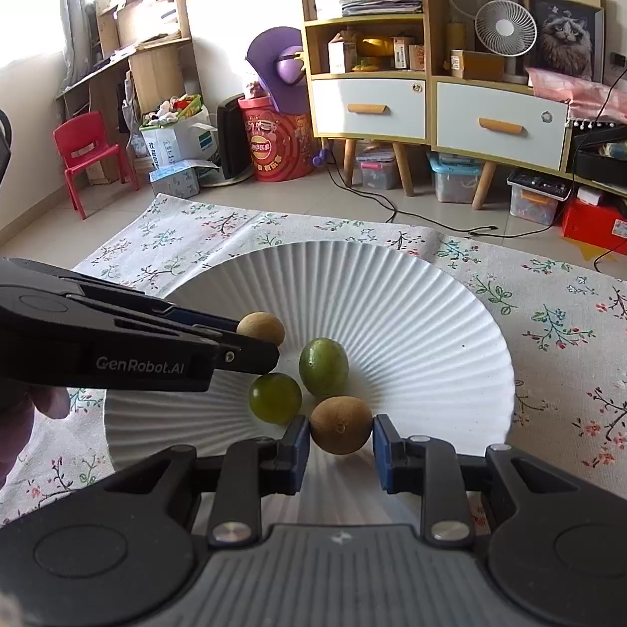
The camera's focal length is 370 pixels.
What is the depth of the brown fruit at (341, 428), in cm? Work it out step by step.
True size ≈ 2.3 cm
Opposite edges: (341, 396), (341, 454)
Apparent size = 454 − 396 = 58 px
Depth = focal length × true size / apparent size = 370 × 2.3 / 58 = 14.7 cm
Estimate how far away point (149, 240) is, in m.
0.383
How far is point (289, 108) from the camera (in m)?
1.085
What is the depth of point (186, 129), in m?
1.275
